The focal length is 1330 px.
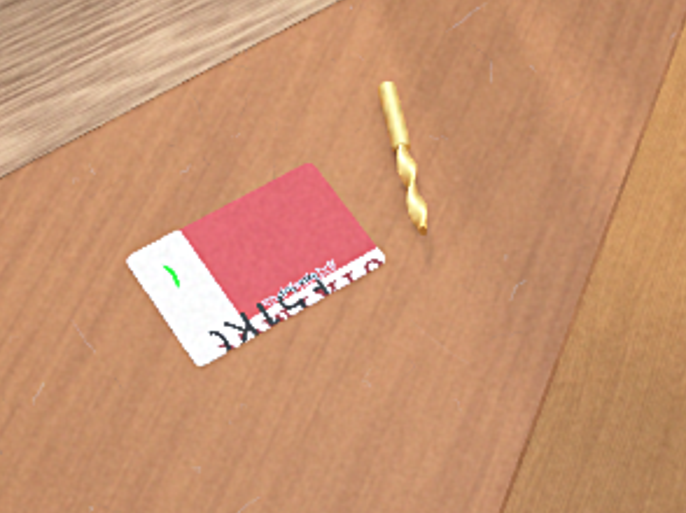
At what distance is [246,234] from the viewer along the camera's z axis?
20.54 inches

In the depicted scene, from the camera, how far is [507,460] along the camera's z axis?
0.49 meters

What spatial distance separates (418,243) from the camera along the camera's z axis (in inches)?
20.75

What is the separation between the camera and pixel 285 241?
1.711 ft

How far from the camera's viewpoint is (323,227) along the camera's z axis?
0.53m
